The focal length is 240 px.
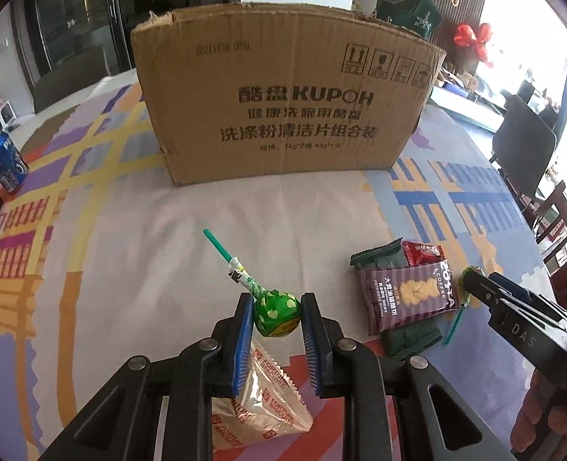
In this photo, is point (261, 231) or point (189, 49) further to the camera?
point (261, 231)

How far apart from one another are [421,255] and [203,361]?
0.174 m

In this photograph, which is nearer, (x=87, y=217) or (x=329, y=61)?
(x=329, y=61)

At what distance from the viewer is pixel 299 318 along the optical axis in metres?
0.106

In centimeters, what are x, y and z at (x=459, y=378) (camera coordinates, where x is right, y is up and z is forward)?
(14.7, -11.9, 12.7)

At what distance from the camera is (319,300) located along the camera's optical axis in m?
0.161

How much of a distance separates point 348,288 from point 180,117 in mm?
174

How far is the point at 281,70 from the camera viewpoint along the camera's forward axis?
131 mm

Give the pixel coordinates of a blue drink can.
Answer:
(4,162)

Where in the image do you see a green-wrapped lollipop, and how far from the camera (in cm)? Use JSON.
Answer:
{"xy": [276, 312], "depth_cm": 10.1}

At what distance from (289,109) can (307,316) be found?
5.56 inches

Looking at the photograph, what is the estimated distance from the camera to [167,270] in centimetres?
16.4

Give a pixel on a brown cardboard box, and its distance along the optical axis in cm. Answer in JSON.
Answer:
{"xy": [280, 100], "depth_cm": 15.1}

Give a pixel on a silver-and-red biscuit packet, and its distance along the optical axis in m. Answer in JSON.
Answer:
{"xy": [264, 406], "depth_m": 0.096}

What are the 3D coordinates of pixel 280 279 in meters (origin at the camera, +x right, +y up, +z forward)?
(-0.002, -0.035, 0.168)

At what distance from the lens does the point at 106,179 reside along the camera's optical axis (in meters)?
0.213

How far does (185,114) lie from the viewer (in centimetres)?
14.4

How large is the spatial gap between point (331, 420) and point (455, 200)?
0.864 feet

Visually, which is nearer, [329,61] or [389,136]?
[329,61]

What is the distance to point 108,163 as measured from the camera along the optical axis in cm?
22.7

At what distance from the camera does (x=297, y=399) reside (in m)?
0.110
